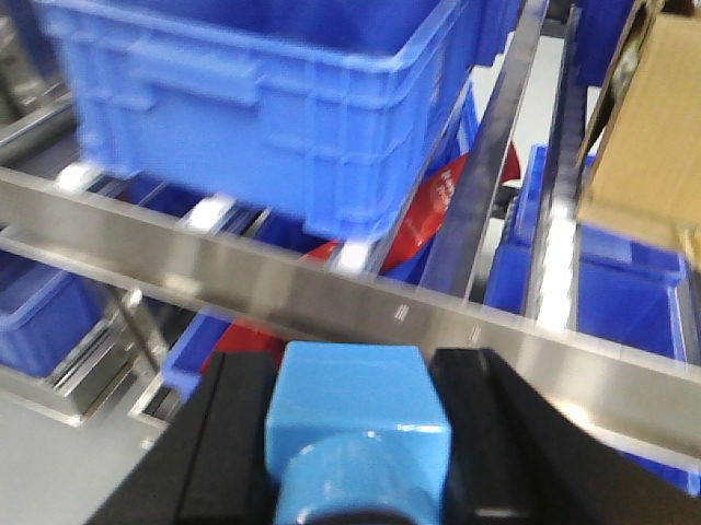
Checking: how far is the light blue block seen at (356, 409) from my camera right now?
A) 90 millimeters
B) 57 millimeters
A)
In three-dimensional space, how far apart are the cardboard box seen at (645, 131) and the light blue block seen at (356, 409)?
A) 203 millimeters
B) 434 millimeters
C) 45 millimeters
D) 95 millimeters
B)
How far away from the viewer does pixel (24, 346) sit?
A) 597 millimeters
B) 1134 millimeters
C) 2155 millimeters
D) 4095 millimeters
B)
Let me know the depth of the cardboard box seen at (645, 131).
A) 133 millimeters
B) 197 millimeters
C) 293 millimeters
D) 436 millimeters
D)
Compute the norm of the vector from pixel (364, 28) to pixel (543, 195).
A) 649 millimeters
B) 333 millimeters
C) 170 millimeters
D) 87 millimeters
B)
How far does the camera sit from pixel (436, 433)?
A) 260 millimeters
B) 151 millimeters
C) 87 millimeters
C)
